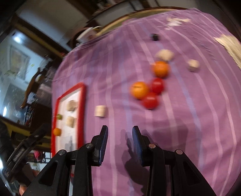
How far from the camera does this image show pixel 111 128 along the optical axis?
0.199 metres

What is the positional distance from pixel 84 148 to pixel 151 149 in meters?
0.060

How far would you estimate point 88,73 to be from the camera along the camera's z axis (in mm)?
327

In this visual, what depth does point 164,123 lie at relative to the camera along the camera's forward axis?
143 mm

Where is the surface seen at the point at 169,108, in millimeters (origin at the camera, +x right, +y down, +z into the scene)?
(92, 9, 150)

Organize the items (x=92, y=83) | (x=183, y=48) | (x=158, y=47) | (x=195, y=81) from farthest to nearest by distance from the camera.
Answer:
(x=92, y=83) → (x=158, y=47) → (x=183, y=48) → (x=195, y=81)

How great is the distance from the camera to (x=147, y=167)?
131mm

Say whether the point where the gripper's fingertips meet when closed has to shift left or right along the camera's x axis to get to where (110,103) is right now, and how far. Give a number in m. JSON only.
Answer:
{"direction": "left", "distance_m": 0.022}

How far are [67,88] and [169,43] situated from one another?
0.426 meters

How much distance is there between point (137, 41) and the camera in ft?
0.804

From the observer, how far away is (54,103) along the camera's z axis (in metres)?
0.415

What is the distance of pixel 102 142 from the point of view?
0.084m

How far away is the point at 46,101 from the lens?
0.634m

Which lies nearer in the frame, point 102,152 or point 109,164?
point 102,152

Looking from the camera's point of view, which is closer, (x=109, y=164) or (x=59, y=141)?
(x=109, y=164)

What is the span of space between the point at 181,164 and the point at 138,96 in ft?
0.457

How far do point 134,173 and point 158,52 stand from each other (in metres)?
0.284

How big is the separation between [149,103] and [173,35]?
0.242 metres

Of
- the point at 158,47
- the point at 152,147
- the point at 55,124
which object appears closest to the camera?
the point at 152,147

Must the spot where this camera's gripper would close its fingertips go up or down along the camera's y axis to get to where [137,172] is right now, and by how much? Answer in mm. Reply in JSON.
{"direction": "down", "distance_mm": 92}

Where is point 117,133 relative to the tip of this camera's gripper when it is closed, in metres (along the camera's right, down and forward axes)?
(-0.004, 0.025, 0.059)

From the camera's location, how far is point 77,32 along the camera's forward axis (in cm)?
116.8

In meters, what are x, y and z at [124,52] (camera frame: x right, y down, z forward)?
(0.018, -0.163, 0.264)

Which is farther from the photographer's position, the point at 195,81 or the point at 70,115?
the point at 70,115

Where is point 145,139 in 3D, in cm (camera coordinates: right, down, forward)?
(2.8, 3.8, 9.1)

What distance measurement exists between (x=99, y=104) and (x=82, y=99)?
0.205 ft

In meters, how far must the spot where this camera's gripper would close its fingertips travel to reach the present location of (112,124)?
0.075
